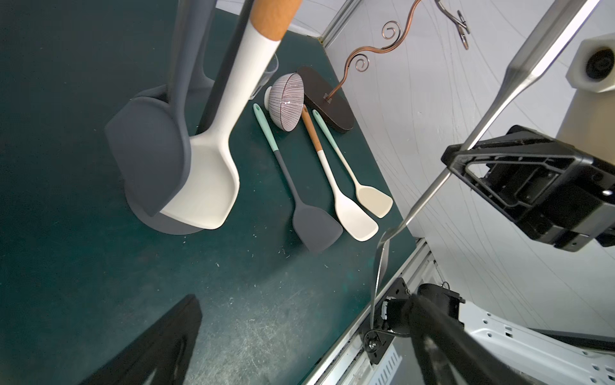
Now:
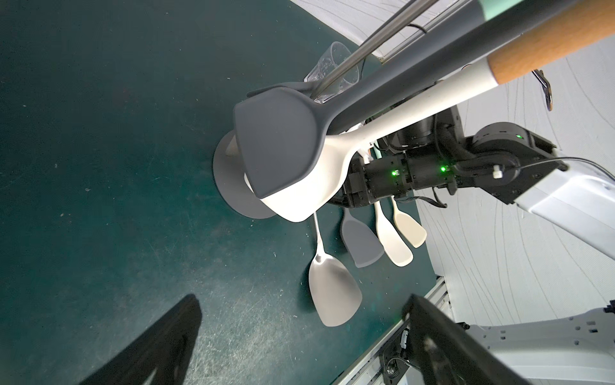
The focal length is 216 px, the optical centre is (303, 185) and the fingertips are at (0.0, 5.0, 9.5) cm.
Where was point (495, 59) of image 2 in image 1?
[252, 16]
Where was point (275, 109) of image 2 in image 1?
[136, 122]
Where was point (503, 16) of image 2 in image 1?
out of view
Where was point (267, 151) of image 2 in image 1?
[141, 167]
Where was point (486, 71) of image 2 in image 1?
[252, 31]
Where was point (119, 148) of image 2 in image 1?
[3, 202]
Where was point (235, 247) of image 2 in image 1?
[167, 269]
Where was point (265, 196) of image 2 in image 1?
[157, 212]
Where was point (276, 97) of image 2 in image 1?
[133, 109]
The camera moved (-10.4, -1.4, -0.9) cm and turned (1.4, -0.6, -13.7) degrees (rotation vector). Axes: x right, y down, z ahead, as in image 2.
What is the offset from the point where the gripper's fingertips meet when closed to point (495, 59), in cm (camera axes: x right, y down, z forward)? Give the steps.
In image 1: (252, 16)
Lens distortion: small
Corrected for the turn = (252, 16) rotated by (-1.4, 0.6, 13.7) degrees = (295, 18)
Disparity in x = 295 − 495 = -200 px
Pixels from centre = 295 − 303 = -8 px
Depth = (focal length × move right − pixels from centre × move ahead) ÷ disparity = (216 × (-10.4) − (-8) × (-0.9)) ÷ (-200) = (-2246.4 − 7.2) ÷ (-200) = -2253.6 ÷ (-200) = 11.3 cm
Right of the camera ≈ 10.1 cm
Down from the camera ≈ -6.2 cm
From the fingertips = (right, down, depth) − fingertips = (10.1, -6.2, 11.3) − (0.0, 5.0, 9.5) = (10.1, -11.2, 1.8) cm
If I closed now, would that point be between the fingertips? no
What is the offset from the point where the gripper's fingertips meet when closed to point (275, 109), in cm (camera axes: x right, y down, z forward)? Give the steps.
In image 1: (136, 122)
Lens distortion: small
Corrected for the turn = (136, 122) rotated by (-1.4, 0.6, 13.7) degrees = (160, 91)
Disparity in x = 160 − 275 = -115 px
Pixels from centre = 160 − 303 = -143 px
Depth = (focal length × move right − pixels from centre × move ahead) ÷ disparity = (216 × (-10.4) − (-143) × (-0.9)) ÷ (-115) = (-2246.4 − 128.7) ÷ (-115) = -2375.1 ÷ (-115) = 20.7 cm
Right of the camera ≈ -2.7 cm
Down from the camera ≈ -6.8 cm
From the fingertips = (right, down, depth) − fingertips = (-2.7, -6.8, 20.7) − (0.0, 5.0, 9.5) = (-2.7, -11.8, 11.2) cm
If I closed now, would that point be between the fingertips? no
